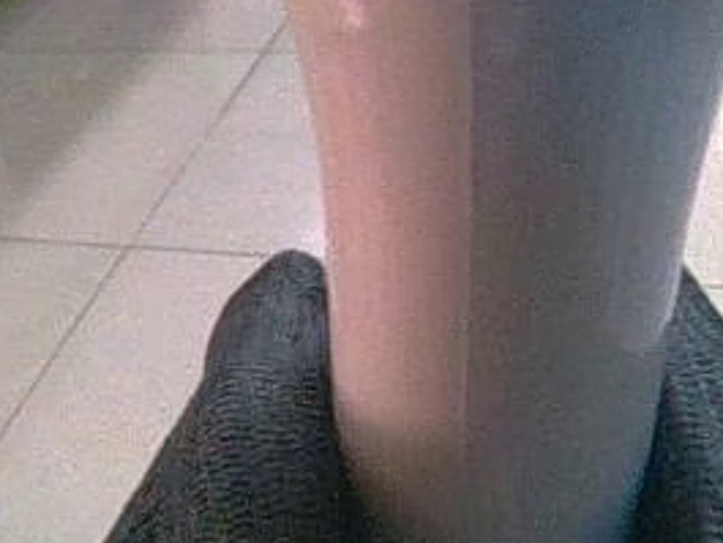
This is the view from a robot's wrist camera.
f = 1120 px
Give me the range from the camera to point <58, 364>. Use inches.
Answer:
It's about 46.3 in away.
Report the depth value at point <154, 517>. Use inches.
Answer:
Looks like 2.7 in.
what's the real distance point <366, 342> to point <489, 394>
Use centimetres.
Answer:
They're about 0.7 cm apart.
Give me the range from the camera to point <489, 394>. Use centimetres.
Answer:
I'd estimate 5.9 cm.
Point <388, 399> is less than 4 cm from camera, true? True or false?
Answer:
false
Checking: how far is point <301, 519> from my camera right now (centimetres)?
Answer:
That's 6.3 cm.
